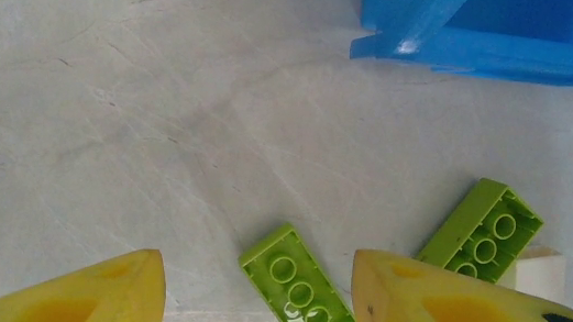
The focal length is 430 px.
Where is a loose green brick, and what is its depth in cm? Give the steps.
Location: (299, 290)
Edges: (272, 310), (323, 274)
Span in the image = √((323 - 272)² + (310 - 274)²) = 62 px
True span ≈ 3.0 cm
Depth = focal length · true span / span in the image = 430 · 3.0 / 62 = 20.8 cm
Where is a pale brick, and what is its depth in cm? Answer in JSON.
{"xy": [541, 268], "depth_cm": 23.1}
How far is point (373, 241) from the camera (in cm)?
22.7
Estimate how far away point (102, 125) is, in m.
0.197
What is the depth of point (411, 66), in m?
0.224
